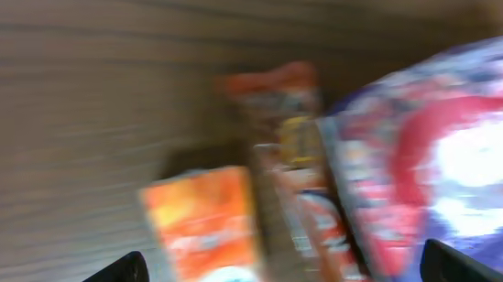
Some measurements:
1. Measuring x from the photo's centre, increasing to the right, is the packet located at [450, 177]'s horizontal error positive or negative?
positive
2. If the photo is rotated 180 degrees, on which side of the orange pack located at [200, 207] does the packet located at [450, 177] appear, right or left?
left
